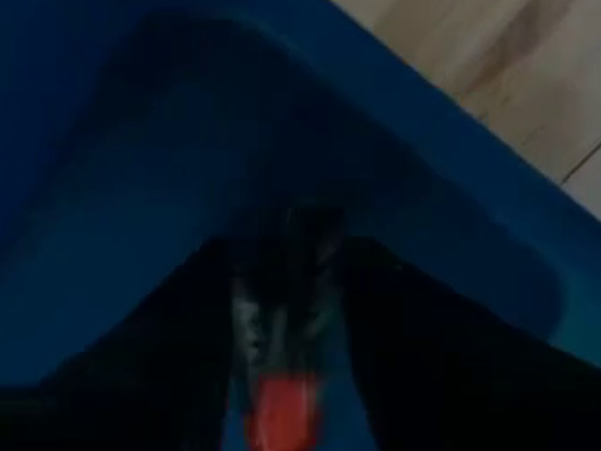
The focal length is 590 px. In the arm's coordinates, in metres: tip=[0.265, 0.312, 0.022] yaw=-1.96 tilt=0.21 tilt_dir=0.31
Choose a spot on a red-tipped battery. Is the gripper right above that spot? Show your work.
Red-tipped battery: at (277, 356)
Going straight down, the gripper lands at: (287, 258)
Error right in the picture ≈ -0.001 m
Error up in the picture ≈ -0.016 m
Picture right, in the arm's axes = (cos(yaw), sin(yaw)) = (cos(-1.96), sin(-1.96)) = (-0.379, -0.925)
Picture up, in the arm's axes = (-sin(yaw), cos(yaw)) = (0.925, -0.379)
Move = error right × picture right + error up × picture up = -0.001 × (-0.379, -0.925) + (-0.016) × (0.925, -0.379) = (-0.014, 0.007) m
Target = tip + move = (0.265, 0.312) + (-0.014, 0.007) = (0.251, 0.319) m
Length of the move = √((-0.014)² + 0.007²) = 0.016 m
Lined up (within 0.02 m)? 0.016 < 0.02, so yes
